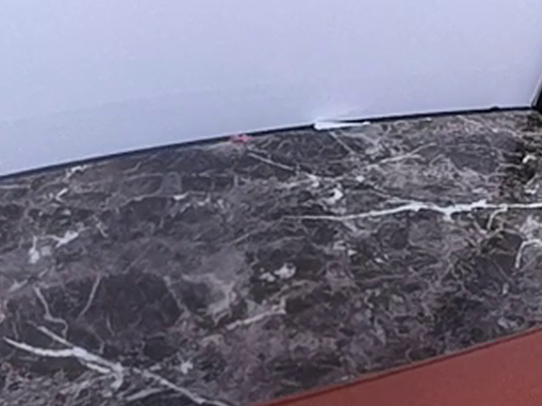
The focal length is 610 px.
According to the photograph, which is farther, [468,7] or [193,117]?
[468,7]

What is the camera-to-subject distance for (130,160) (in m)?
0.51

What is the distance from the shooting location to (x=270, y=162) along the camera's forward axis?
53.3 centimetres

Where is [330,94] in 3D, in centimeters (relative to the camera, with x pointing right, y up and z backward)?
(6.0, 11.1, -61.7)

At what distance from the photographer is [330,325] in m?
0.39

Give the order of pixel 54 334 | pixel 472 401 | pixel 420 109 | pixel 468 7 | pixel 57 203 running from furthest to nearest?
pixel 420 109
pixel 468 7
pixel 57 203
pixel 54 334
pixel 472 401

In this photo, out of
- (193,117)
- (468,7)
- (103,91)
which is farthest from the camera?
(468,7)

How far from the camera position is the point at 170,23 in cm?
49.3

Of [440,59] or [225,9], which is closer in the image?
[225,9]

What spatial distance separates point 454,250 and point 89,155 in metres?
0.32

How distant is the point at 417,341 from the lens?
38.8 cm

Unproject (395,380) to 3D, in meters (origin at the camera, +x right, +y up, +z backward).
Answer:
(0.022, -0.030, -0.100)

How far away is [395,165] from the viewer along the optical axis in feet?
1.83

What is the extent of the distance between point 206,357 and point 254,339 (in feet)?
0.11

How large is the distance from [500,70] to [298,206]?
1.260 ft

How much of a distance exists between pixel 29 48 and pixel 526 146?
20.36 inches

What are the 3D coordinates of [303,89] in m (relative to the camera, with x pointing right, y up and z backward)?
(0.032, 0.112, -0.597)

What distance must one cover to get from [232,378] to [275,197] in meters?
0.18

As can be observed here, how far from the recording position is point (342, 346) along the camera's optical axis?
376 millimetres

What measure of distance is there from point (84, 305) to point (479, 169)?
39.8cm

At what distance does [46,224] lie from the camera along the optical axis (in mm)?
431

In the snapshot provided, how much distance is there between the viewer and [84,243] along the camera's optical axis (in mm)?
419

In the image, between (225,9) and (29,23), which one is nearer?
(29,23)
